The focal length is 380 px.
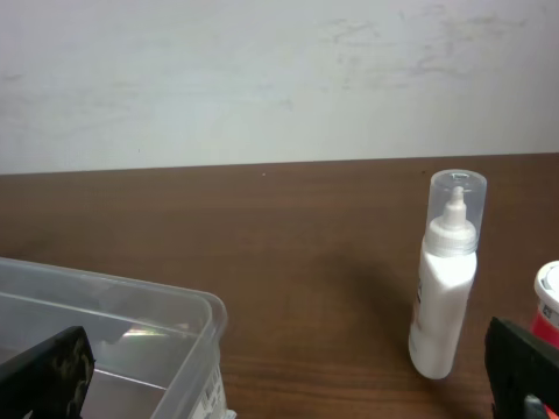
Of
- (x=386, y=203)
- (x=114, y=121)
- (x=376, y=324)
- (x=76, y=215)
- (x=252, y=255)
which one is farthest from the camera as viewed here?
(x=114, y=121)

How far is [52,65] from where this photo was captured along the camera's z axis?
1.944 feet

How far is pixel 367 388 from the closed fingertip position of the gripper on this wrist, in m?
0.20

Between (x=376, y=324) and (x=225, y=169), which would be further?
(x=225, y=169)

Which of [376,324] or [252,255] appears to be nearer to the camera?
[376,324]

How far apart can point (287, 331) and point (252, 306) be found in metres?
0.04

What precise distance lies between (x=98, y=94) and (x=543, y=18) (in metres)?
0.66

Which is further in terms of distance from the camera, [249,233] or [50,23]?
[50,23]

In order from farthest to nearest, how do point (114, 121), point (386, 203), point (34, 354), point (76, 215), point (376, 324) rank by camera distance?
point (114, 121) → point (76, 215) → point (386, 203) → point (376, 324) → point (34, 354)

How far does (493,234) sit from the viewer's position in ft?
1.36

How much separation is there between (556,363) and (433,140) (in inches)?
22.66

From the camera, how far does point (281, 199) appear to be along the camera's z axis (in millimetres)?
525

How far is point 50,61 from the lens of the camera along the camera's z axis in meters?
0.59

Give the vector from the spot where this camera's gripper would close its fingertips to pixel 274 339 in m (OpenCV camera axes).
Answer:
(-0.002, 0.072, 0.216)

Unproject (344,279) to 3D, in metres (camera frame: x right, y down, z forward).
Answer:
(0.062, 0.068, 0.368)

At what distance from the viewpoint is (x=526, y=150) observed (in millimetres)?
586

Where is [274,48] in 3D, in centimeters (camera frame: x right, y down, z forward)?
(-0.8, -23.5, 54.8)

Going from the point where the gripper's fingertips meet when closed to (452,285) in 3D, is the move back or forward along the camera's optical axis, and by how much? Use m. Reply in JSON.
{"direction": "forward", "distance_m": 0.126}

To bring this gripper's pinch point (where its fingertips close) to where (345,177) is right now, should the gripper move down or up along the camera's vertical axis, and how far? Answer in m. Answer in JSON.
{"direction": "up", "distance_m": 0.083}

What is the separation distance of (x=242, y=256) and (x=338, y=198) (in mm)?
169

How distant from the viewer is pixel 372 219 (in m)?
0.46

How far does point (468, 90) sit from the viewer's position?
0.55m

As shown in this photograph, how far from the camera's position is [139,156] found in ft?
2.16

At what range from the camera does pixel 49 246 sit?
1.527 feet

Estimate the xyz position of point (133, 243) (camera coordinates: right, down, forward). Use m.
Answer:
(-0.178, 0.042, 0.456)

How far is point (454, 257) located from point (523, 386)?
0.521 feet
